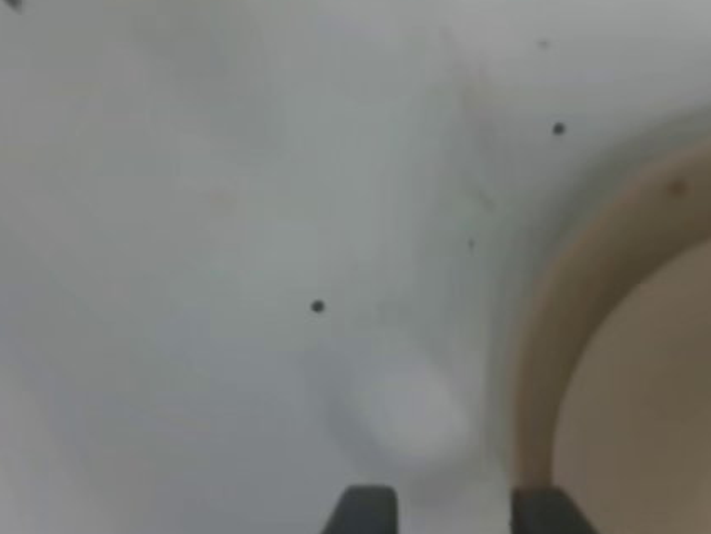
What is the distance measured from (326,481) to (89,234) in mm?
64

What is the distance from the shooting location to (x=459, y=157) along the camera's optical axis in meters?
0.18

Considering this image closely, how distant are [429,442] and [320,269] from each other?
0.04 meters

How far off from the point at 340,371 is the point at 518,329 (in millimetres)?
34

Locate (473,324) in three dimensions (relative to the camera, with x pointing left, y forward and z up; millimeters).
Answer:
(-22, 186, -11)

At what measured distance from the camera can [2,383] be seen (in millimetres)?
194

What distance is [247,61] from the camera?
0.17m

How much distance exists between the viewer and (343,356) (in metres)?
0.19

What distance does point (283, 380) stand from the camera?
19.2 cm

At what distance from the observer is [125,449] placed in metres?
0.20

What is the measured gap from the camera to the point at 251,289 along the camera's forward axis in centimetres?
18.7

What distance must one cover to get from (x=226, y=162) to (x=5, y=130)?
0.04 m

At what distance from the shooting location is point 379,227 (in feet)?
0.60

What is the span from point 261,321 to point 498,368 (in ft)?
0.15

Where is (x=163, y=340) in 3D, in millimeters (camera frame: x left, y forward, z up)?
(35, 190, -13)

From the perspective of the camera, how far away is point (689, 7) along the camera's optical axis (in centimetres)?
17.3

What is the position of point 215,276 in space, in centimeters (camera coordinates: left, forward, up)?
(2.5, 18.6, -0.2)

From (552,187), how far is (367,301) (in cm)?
3.9
